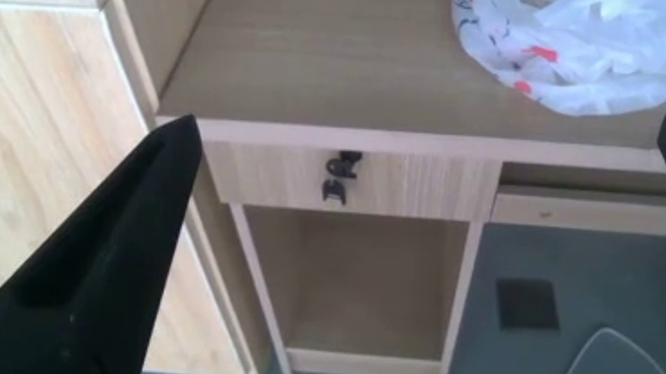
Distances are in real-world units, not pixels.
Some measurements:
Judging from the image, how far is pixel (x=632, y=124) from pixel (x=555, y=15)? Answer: 13.6cm or so.
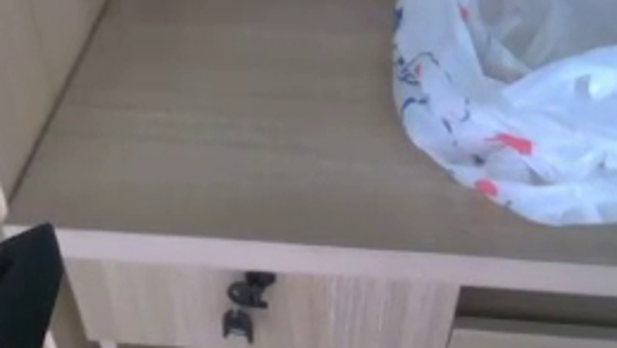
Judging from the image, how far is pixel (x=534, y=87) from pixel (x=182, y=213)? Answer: 24.5cm or so.
